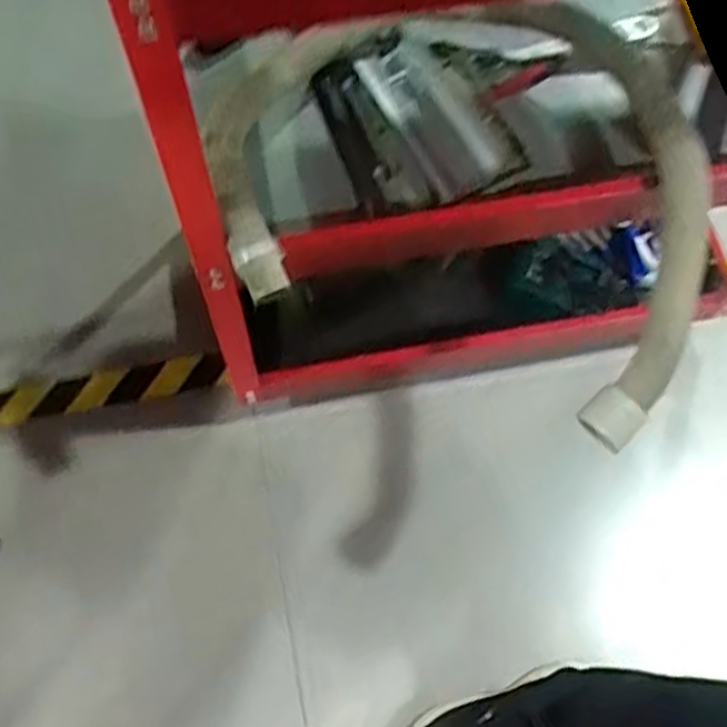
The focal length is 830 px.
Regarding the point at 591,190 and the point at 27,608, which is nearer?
the point at 591,190

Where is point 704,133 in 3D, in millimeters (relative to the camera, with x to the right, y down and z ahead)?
(297, -200, 722)

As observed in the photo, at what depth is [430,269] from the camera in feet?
2.922

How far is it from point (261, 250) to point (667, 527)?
663mm

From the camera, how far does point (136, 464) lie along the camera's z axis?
3.331 ft

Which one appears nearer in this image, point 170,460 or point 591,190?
point 591,190

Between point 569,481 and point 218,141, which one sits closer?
point 218,141

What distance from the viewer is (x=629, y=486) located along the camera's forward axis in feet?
3.304

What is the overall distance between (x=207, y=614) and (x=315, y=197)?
0.561 metres

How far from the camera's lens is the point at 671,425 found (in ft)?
3.277

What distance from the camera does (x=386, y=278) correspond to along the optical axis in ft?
2.912

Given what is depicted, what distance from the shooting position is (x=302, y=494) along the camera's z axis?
3.351ft

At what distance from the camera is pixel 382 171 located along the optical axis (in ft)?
2.276

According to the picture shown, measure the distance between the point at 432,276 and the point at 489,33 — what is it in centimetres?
29.1

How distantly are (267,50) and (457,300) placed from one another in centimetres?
40.5

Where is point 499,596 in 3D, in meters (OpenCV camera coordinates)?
(0.162, 0.278, 0.986)

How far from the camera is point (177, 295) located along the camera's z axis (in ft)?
3.052

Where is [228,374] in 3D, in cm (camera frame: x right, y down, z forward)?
(-16.8, 1.3, 102.4)

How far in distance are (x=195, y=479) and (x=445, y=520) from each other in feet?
1.025

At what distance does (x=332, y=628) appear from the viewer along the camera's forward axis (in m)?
0.980

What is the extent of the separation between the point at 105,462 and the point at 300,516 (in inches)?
9.82
